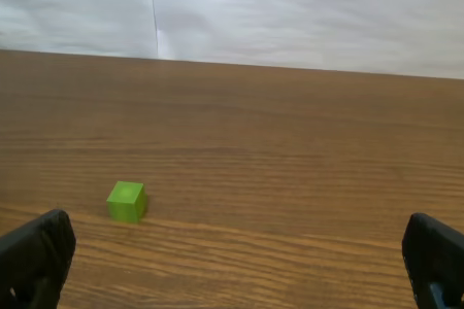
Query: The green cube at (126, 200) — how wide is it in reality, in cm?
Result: 3.6 centimetres
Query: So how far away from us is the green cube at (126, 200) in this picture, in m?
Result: 0.308 metres
